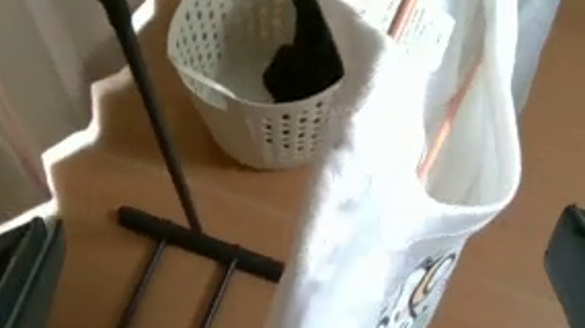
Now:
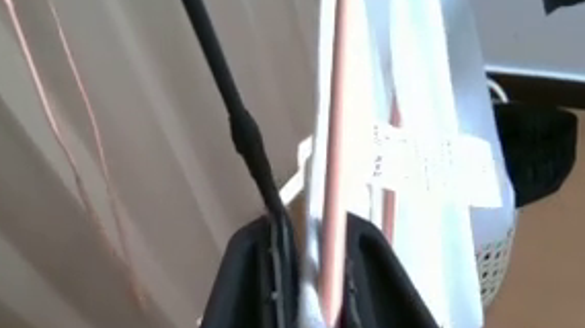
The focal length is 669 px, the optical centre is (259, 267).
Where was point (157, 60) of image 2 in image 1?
out of view
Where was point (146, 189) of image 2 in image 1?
out of view
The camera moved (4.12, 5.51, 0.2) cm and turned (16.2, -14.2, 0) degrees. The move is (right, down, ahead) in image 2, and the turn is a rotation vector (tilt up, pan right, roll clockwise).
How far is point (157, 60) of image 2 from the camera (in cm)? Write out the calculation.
In image 1: out of view, so can't triangulate
Depth ≈ 121.0 cm
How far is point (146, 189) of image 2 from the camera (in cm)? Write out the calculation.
In image 1: out of view, so can't triangulate
Depth ≈ 128.2 cm
